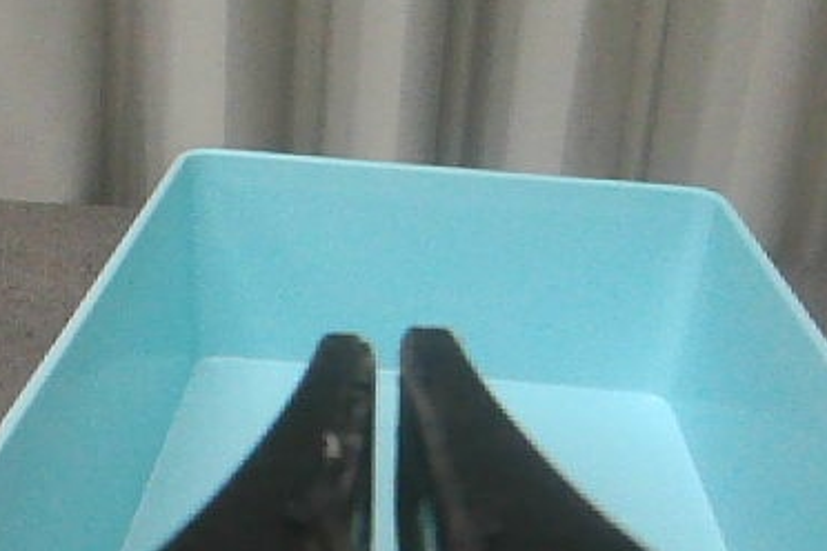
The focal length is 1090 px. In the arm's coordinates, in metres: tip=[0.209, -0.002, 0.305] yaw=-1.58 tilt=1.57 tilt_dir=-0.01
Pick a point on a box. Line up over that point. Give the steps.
Box: pixel (628, 318)
Where the gripper would land: below the image
Gap right in the image: about 0.140 m
Gap up in the image: about 0.339 m
Image right, in the arm's axes = (cos(yaw), sin(yaw)) = (cos(-1.58), sin(-1.58)) = (-0.009, -1.000)
Image up, in the arm's axes = (-sin(yaw), cos(yaw)) = (1.000, -0.009)
Move = gap right * image right + gap up * image up = 0.140 * (-0.009, -1.000) + 0.339 * (1.000, -0.009) = (0.338, -0.143) m
Goal = tip + move = (0.209, -0.002) + (0.338, -0.143) = (0.547, -0.145) m
Distance to move = sqrt(0.338^2 + (-0.143)^2) = 0.367 m
Lined up before the move (within 0.02 m)? 0.367 >= 0.02, so no
